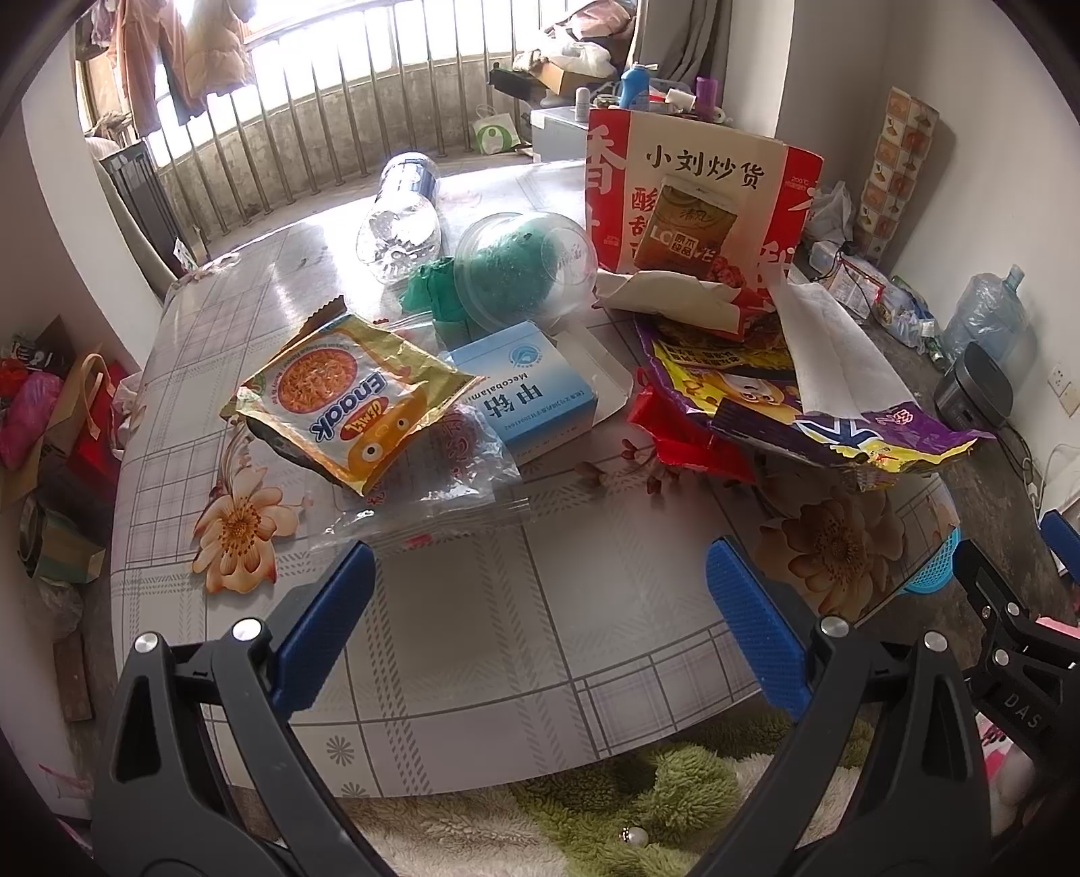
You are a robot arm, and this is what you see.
Operator: Could you estimate how far the blue box is from the camera, in centimeters?
Robot: 20.5 cm
Operator: Determine the physical width of the blue box. Give it in centimeters.
Robot: 7.6 cm
Operator: how far away is the snack packet at [346, 391] from the camera in this shot
Give it in centimeters.
Robot: 18.5 cm
